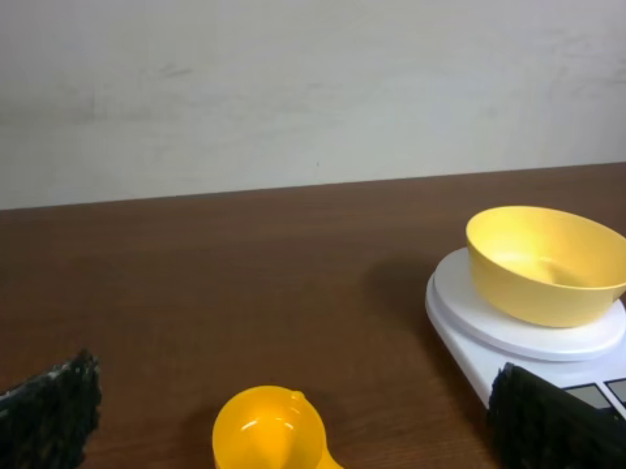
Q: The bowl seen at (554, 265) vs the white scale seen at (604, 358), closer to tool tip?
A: The white scale
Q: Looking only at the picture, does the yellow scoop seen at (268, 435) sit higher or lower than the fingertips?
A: Lower
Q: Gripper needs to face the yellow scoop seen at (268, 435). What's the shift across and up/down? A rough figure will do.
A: 2 cm left; 15 cm down
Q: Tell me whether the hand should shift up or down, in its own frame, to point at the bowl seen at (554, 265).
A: Down
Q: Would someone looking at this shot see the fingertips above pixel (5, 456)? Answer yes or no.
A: Yes
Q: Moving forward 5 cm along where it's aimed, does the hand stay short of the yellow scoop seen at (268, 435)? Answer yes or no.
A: Yes
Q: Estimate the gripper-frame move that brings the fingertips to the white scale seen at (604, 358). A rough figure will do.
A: 22 cm right; 14 cm down; 16 cm forward
